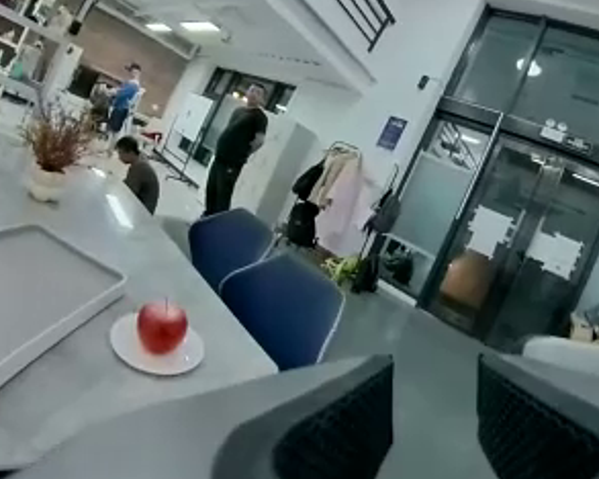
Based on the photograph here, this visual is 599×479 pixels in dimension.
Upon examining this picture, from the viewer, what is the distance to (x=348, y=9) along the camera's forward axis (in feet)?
11.369

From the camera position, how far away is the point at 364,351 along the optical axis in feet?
7.993

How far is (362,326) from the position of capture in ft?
9.272

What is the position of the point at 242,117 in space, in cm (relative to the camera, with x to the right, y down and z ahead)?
(-60.8, -116.4, 307.8)

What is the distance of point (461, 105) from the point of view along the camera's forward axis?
3.413m

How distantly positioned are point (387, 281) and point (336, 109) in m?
2.590

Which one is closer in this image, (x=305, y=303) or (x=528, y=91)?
(x=305, y=303)

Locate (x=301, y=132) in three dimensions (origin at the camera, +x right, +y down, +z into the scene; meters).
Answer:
(-0.028, -1.504, 4.380)

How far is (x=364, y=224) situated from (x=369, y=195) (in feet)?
1.746

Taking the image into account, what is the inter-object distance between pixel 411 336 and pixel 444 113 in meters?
2.887

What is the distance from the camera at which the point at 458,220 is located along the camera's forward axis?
3.373 meters

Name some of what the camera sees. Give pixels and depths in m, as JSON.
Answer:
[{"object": "plate", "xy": [162, 365], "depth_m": 0.493}]

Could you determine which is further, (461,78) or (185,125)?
(185,125)

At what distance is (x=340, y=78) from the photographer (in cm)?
399.4

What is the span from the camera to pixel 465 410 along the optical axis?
1915mm

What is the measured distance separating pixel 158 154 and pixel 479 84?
6.200 meters

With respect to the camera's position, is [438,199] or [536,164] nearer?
[536,164]

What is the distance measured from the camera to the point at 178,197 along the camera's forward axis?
16.525 feet
